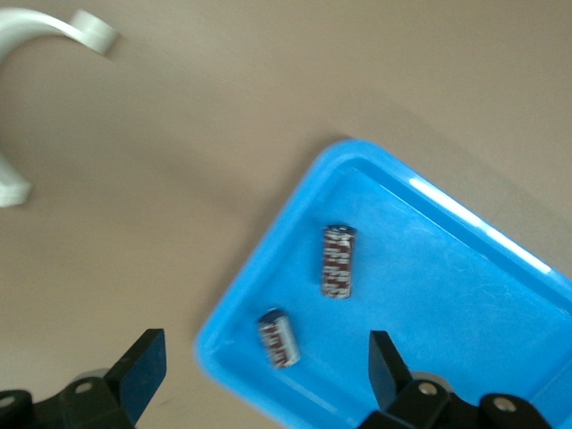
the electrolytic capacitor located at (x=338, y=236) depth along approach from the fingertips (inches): 5.1
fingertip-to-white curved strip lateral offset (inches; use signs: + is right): -8.6
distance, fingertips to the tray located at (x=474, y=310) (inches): 9.6
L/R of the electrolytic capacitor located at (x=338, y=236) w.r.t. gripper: right
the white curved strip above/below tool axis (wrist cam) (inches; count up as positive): +8.5
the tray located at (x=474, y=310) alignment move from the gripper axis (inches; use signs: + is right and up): +7.3, -1.5
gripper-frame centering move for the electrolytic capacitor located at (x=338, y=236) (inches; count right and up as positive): +2.0, +1.4
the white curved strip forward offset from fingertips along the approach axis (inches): 5.8
